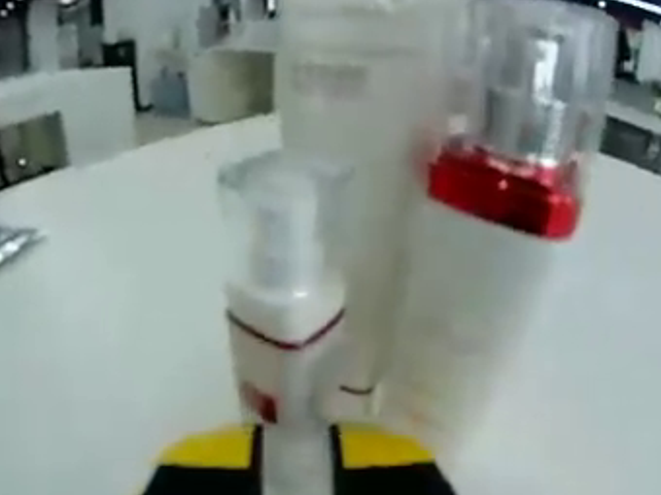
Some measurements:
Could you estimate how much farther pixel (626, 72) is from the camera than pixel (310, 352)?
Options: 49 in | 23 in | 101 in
101 in

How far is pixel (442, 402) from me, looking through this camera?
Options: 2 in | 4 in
4 in

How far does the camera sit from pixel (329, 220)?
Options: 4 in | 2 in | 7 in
4 in

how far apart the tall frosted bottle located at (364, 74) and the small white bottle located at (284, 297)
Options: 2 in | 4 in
2 in

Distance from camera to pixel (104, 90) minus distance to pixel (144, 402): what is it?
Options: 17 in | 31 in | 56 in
56 in

